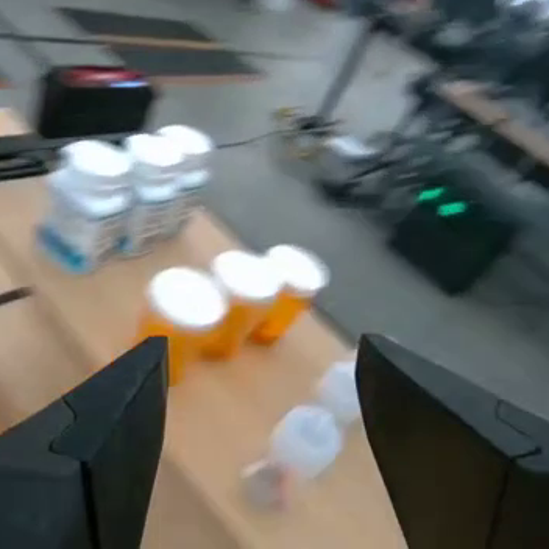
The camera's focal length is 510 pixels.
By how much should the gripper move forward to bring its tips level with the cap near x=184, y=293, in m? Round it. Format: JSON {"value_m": 0.19}
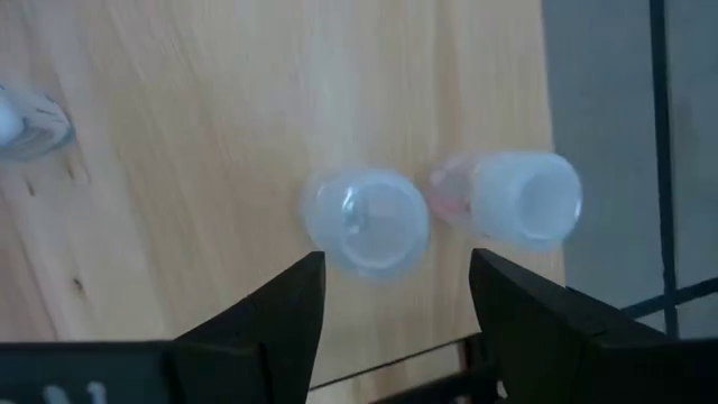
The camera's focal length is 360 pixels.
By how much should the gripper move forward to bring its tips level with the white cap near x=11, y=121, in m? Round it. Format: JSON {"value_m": 0.10}
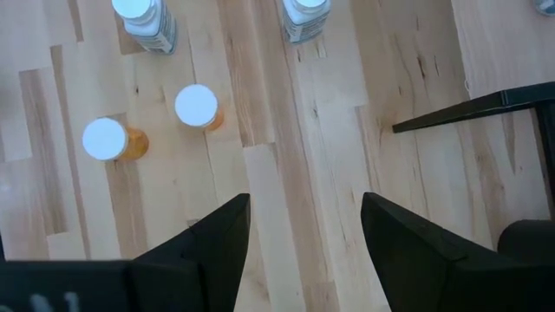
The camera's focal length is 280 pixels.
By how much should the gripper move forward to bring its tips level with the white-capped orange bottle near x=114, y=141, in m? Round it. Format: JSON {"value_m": 0.19}
